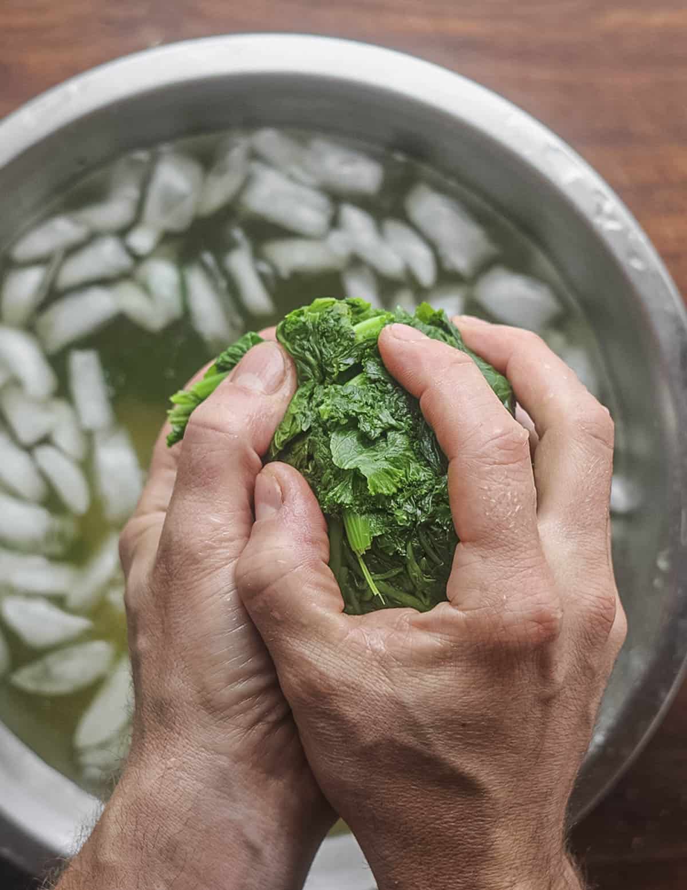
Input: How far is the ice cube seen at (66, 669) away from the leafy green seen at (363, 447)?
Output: Approximately 199 millimetres
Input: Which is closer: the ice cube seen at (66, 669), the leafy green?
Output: The leafy green
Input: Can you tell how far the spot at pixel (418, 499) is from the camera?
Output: Approximately 349 millimetres
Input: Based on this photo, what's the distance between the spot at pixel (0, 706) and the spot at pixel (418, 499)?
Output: Approximately 228 millimetres
